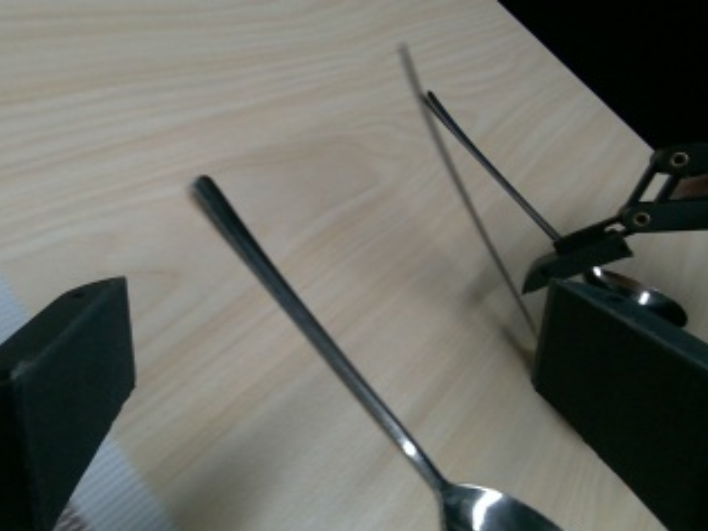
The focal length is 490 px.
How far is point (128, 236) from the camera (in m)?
0.156
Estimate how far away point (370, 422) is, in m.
0.159
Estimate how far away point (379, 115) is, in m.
0.261
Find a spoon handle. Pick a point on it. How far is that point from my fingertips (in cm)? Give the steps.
Where the fingertips would meet: at (332, 301), depth ≈ 11.4 cm
Spoon handle: at (209, 196), depth ≈ 17.5 cm
Forward = object depth - fingertip depth = 17.5 - 11.4 = 6.1 cm
Right of the fingertips ≈ -3.9 cm
Down from the fingertips ≈ -3.4 cm
Straight-line distance = √(forward² + right² + down²) = √(6.1² + (-3.9)² + (-3.4)²) = 8.0 cm
